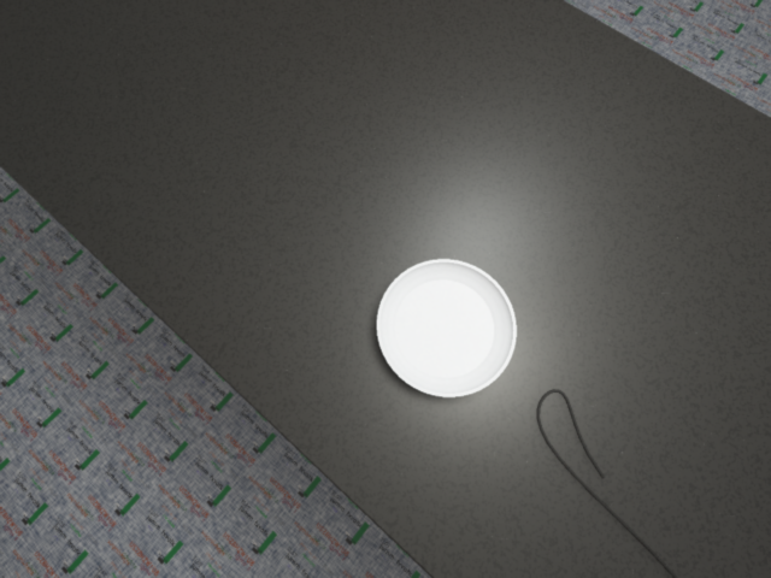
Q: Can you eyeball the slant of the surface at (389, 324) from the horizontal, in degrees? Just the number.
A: 31
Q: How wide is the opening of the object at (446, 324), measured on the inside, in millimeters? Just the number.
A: 142
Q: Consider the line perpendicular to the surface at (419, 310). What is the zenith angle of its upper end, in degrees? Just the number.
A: 0
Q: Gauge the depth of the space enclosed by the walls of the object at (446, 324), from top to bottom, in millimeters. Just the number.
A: 14
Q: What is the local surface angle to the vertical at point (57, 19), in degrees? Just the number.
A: 90
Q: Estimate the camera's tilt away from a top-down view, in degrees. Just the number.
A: 16
